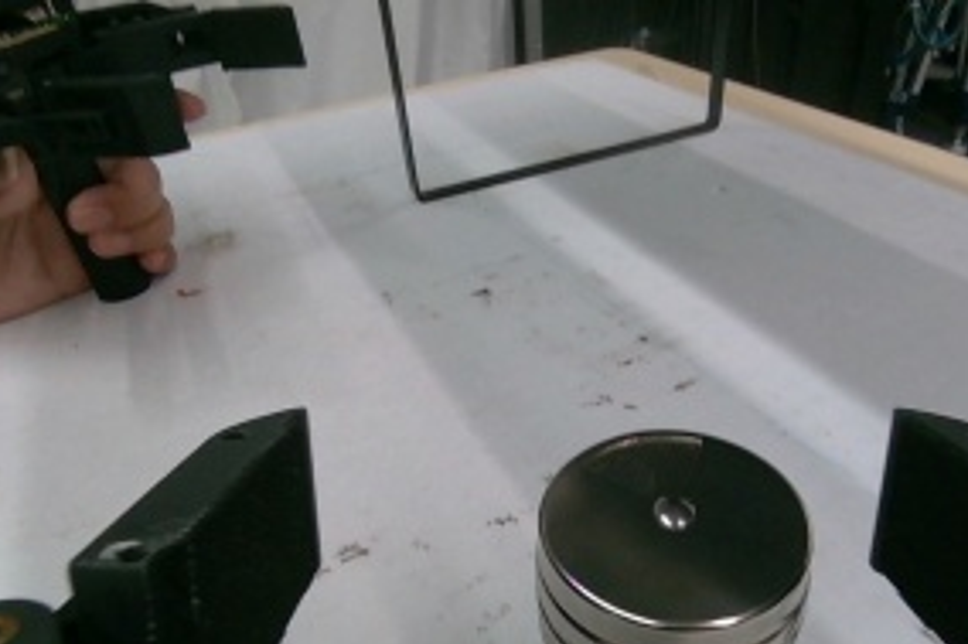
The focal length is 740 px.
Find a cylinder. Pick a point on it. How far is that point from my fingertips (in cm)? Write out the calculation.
Where the fingertips would meet: pixel (586, 450), depth ≈ 11.2 cm
Cylinder: pixel (676, 628), depth ≈ 9.5 cm
Ahead = object depth - fingertip depth = 9.5 - 11.2 = -1.7 cm
Right of the fingertips ≈ 1.0 cm
Down from the fingertips ≈ 2.2 cm
Distance = √(ahead² + right² + down²) = √((-1.7)² + 1.0² + 2.2²) = 3.0 cm
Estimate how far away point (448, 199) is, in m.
0.407
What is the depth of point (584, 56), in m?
0.685
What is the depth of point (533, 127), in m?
0.488
